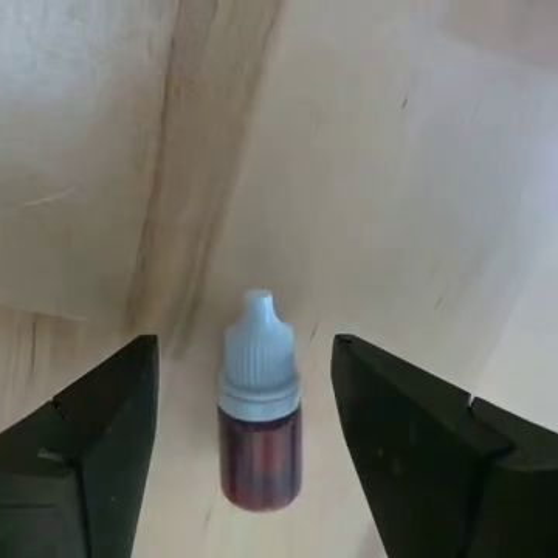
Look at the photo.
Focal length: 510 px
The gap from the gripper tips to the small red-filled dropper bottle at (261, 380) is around 0.6 cm.
